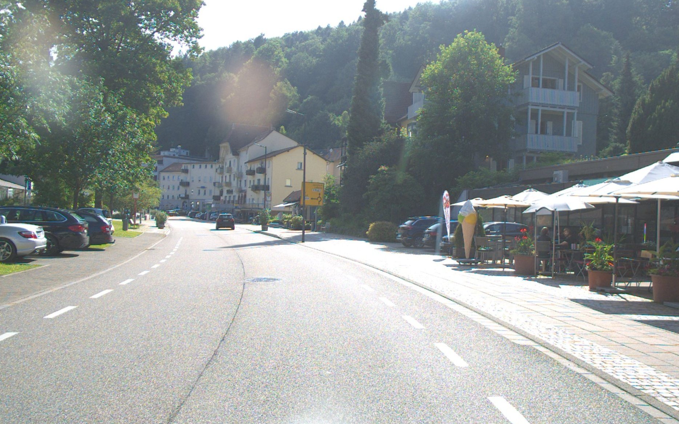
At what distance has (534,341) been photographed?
7.18 metres

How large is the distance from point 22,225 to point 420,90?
40999 millimetres

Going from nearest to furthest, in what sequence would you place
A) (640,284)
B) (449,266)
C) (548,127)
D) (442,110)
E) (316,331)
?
(316,331)
(640,284)
(449,266)
(442,110)
(548,127)

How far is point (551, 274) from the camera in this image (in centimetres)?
1620

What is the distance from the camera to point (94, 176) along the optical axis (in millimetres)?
25081

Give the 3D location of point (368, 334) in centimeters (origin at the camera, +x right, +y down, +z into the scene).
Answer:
(36, 147, 742)

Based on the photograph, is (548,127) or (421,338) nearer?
(421,338)

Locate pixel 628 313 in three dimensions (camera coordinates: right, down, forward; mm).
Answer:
(4666, 1568, 9494)

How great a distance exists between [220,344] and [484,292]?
21.5 ft

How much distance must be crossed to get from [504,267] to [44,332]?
45.6 ft

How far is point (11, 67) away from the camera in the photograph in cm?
1309

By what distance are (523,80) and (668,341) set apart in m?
39.6

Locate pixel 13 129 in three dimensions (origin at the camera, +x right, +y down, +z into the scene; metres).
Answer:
(-7.71, -1.87, 13.97)

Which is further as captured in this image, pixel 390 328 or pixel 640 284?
pixel 640 284

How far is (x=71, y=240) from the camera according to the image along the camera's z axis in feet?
62.1

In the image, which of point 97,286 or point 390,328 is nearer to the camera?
point 390,328

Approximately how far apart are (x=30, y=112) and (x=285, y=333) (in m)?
11.0

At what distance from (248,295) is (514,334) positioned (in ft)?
17.6

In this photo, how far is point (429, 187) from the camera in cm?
4387

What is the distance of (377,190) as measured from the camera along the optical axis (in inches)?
1602

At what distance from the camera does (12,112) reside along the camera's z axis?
43.9 ft

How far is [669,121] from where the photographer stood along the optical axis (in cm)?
3675

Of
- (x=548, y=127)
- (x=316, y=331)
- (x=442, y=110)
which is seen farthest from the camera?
(x=548, y=127)
